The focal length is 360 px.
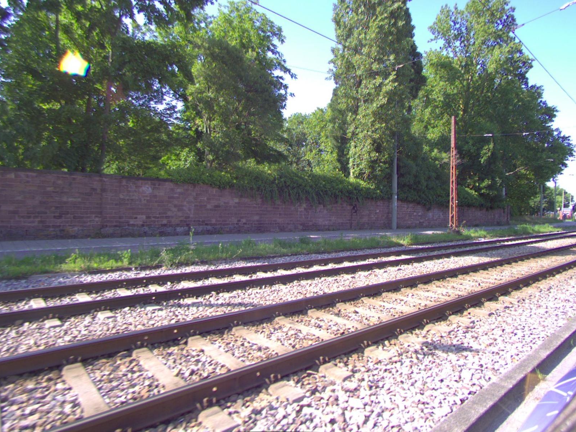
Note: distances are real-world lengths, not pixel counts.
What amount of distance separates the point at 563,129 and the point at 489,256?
4237cm

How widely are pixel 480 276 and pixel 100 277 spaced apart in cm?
844

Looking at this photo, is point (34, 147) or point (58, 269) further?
point (34, 147)

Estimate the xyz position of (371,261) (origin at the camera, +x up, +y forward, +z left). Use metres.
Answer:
(-1.30, 10.66, -2.47)

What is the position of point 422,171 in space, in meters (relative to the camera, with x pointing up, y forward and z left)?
(3.28, 27.93, -10.34)

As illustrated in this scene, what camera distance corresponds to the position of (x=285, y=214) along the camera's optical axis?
63.7 ft

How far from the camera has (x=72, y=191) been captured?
1247 centimetres

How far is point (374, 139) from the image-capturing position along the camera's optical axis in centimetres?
2465

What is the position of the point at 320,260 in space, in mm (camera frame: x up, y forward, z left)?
(-1207, 10167, -912)

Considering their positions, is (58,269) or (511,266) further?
(511,266)

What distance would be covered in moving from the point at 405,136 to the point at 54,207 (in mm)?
23503

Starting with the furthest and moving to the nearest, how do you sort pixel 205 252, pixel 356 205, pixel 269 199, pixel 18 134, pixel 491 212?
1. pixel 491 212
2. pixel 356 205
3. pixel 269 199
4. pixel 18 134
5. pixel 205 252

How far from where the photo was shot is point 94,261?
8.17 meters

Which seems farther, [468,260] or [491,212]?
[491,212]

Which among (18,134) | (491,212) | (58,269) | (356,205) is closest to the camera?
(58,269)

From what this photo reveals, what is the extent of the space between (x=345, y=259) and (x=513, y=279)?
4226mm

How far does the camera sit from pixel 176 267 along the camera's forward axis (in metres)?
8.81

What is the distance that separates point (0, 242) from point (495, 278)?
14.1m

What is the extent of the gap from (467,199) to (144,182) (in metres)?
29.6

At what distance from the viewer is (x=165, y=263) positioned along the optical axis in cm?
870

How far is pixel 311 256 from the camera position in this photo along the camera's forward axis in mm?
11371

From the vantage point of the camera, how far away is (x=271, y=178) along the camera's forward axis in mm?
18364

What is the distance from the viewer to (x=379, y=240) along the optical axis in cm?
1526
